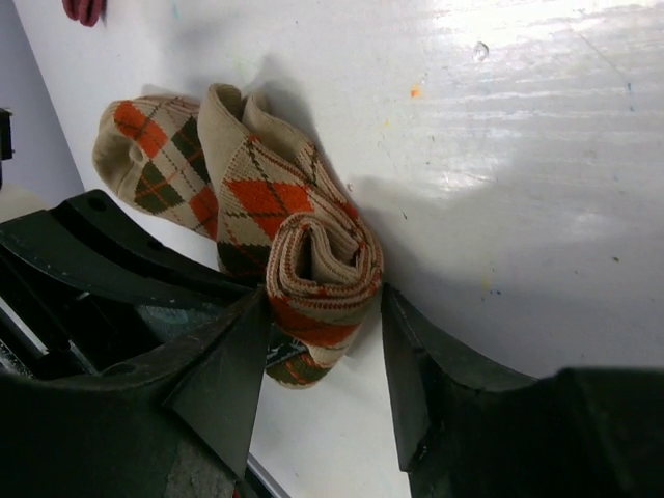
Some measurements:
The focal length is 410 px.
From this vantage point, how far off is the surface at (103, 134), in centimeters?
25.4 cm.

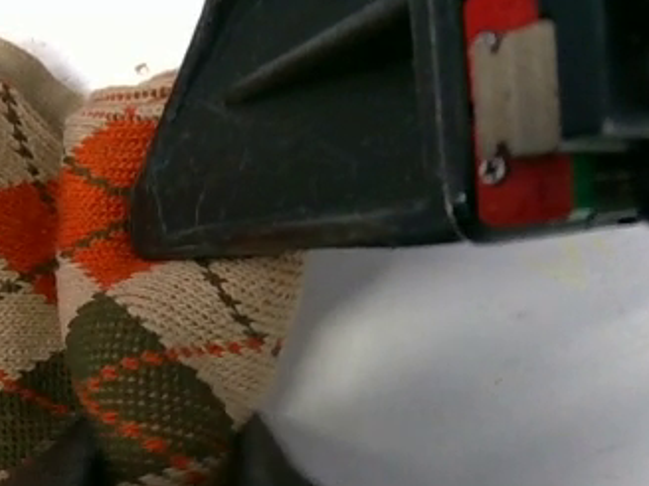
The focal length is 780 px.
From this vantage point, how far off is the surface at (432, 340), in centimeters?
16.2 cm.

